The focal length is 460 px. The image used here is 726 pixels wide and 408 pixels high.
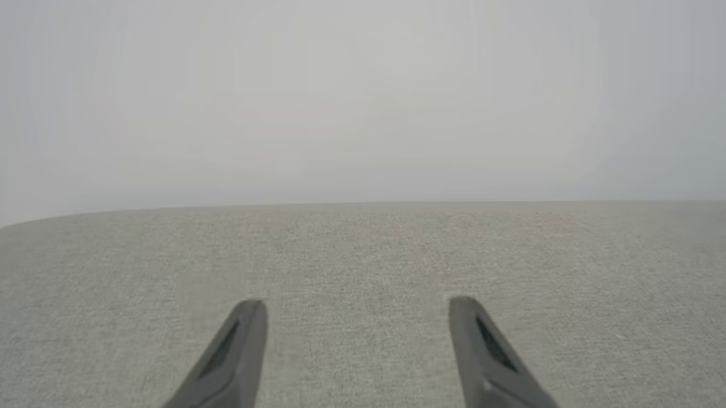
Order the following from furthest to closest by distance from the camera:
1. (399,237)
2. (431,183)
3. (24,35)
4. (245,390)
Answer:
1. (431,183)
2. (24,35)
3. (399,237)
4. (245,390)

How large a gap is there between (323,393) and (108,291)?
0.157 metres

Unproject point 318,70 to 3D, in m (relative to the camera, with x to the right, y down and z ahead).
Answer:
(-0.048, -0.139, 0.490)

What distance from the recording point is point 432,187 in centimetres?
58.0

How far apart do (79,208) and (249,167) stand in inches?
8.19

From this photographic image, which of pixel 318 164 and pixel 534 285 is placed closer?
pixel 534 285

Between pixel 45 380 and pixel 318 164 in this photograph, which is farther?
pixel 318 164

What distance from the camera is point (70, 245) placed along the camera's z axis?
0.325 meters

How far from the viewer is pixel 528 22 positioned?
1.620 feet

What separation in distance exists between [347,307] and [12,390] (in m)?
0.173

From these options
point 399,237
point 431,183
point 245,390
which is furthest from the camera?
point 431,183

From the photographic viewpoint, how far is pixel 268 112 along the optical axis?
0.506 metres

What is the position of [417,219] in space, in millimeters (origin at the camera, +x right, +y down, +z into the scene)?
(41, 12, 353)

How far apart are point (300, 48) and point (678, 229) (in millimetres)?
377

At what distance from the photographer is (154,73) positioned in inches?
18.50

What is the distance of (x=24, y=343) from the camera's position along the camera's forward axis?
241mm

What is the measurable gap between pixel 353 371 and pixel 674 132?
57.4cm

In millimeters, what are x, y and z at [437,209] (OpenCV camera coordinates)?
(59, 4, 375)

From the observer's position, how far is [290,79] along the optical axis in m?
0.490

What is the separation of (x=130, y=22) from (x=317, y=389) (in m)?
0.402

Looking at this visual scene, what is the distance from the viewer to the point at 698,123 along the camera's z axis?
0.587 metres

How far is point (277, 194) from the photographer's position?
55.8 cm
